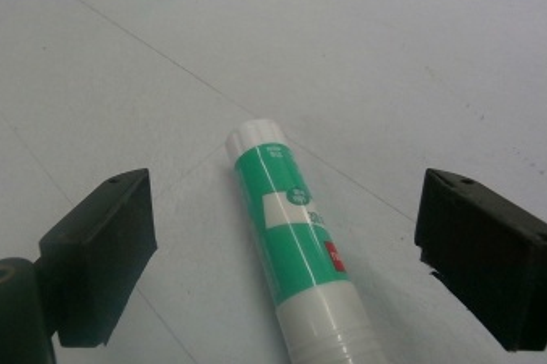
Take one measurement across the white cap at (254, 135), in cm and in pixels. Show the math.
Real span ≈ 2.4 cm
Edges: (225, 146), (280, 127)
Span in pixels = √((280 − 225)² + (146 − 127)²) = 58 px
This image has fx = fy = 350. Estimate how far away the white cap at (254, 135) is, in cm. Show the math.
Depth = focal length × real span / span in pixels = 350 × 2.4 / 58 = 14.5 cm
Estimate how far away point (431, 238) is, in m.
0.09
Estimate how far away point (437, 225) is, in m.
0.09
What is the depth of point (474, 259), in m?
0.07
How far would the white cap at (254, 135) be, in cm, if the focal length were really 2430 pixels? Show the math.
Depth = focal length × real span / span in pixels = 2430 × 2.4 / 58 = 100.6 cm
